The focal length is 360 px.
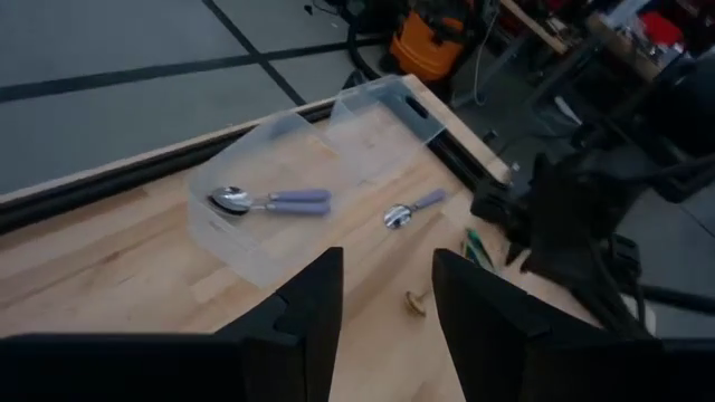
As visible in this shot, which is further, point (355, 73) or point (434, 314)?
point (355, 73)

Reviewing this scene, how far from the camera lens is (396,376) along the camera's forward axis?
0.422m

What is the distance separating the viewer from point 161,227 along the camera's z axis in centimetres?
39.1

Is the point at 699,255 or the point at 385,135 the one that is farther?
the point at 699,255

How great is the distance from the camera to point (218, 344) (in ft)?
0.114

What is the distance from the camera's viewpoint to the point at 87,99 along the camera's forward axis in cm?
140.4

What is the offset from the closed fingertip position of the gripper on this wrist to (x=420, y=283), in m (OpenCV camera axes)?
(0.078, 0.094, 0.410)

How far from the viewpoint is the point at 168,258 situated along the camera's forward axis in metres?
0.376

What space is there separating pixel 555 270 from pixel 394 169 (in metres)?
0.350

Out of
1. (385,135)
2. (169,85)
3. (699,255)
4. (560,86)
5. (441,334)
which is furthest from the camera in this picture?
(699,255)

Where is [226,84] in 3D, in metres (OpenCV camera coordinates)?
(-0.671, -0.604, 1.813)

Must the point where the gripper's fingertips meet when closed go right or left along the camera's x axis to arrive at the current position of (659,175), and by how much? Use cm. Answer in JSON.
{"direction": "right", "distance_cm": 21.4}

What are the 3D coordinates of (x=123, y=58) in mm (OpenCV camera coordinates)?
(-1058, -653, 1603)

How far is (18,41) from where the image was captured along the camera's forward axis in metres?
1.404

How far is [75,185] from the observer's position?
1.179 ft

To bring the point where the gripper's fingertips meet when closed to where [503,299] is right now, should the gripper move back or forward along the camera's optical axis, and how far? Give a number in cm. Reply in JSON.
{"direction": "back", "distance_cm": 3.8}

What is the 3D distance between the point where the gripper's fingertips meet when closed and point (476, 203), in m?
0.304

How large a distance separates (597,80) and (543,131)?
552 mm

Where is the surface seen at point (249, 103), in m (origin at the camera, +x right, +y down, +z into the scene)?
(-0.555, -0.510, 1.821)

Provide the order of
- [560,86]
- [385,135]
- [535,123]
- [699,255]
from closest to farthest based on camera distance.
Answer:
[385,135] < [560,86] < [535,123] < [699,255]

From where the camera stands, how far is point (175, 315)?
350mm

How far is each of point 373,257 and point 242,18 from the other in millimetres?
2225

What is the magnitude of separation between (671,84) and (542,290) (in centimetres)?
46.1

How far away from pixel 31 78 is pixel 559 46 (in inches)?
106.01

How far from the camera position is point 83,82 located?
1.439 m

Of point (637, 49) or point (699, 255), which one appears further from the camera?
point (699, 255)

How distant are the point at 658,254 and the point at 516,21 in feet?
7.287
